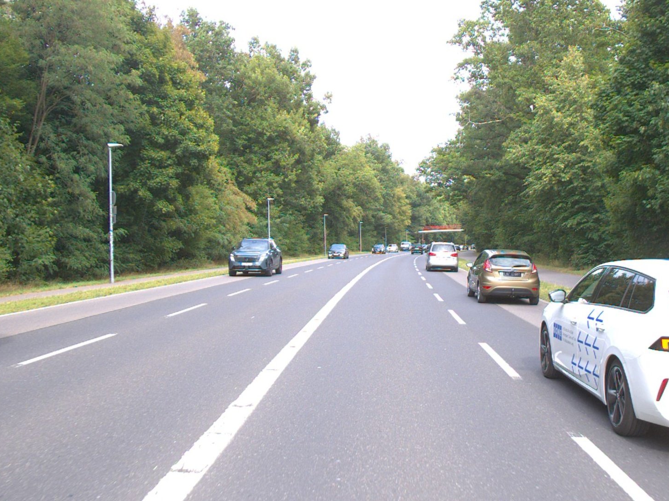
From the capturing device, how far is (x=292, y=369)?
9332 millimetres

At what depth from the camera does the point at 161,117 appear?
38.5 metres

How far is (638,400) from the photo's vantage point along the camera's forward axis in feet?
19.1

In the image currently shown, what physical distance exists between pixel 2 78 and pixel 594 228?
29.8 m

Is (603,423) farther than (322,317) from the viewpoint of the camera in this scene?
No

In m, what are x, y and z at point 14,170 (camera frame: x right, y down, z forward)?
(-11.57, -2.76, 27.65)

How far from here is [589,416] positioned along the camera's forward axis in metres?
6.81

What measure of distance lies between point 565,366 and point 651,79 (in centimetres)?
2198

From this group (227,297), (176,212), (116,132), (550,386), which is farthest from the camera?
(176,212)

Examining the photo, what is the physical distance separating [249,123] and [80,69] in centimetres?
4175

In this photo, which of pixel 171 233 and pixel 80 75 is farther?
pixel 171 233

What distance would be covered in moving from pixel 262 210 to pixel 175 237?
82.8 feet

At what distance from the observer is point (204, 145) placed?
40232mm

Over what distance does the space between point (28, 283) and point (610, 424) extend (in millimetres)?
27086

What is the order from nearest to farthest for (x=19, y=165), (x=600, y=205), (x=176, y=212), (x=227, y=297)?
1. (x=227, y=297)
2. (x=19, y=165)
3. (x=600, y=205)
4. (x=176, y=212)

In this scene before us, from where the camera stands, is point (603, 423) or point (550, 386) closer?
point (603, 423)

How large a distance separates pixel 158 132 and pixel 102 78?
26.9 ft

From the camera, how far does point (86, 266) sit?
3413 centimetres

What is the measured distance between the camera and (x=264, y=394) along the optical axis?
7.81m

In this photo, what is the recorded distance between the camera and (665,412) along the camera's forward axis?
17.1 feet

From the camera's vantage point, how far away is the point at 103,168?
32.9 metres

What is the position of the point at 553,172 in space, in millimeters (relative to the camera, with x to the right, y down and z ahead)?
(12133, -4145, 40718)

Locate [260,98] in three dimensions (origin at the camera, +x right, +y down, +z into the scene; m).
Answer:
(-6.95, -13.68, 70.70)
